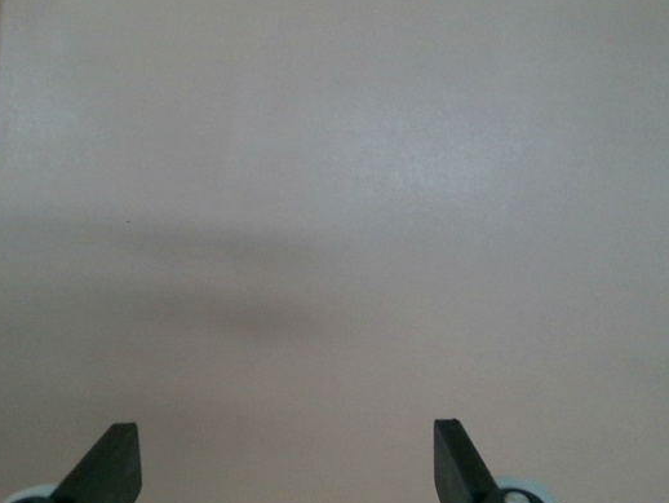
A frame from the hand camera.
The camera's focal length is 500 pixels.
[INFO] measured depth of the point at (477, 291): 601 mm
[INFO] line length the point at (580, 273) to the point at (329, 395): 334 mm
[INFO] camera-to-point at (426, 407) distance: 620 mm
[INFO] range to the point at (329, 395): 618 mm
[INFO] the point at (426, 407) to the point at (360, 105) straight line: 373 mm
